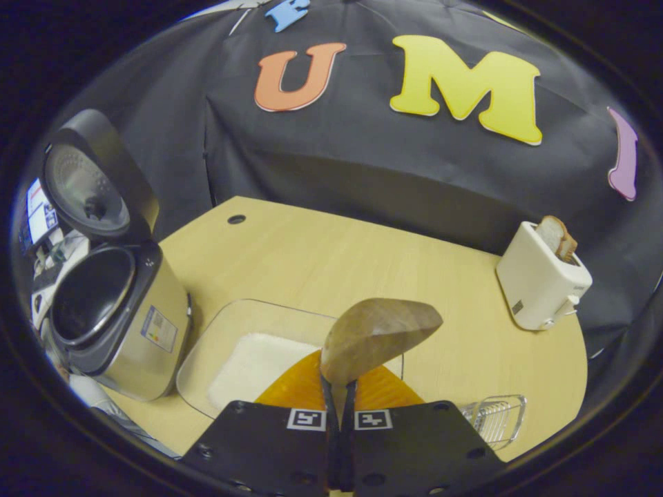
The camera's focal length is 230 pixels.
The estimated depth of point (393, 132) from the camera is 46 cm.
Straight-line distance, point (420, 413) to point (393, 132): 57 cm.
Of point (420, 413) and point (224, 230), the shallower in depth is point (420, 413).
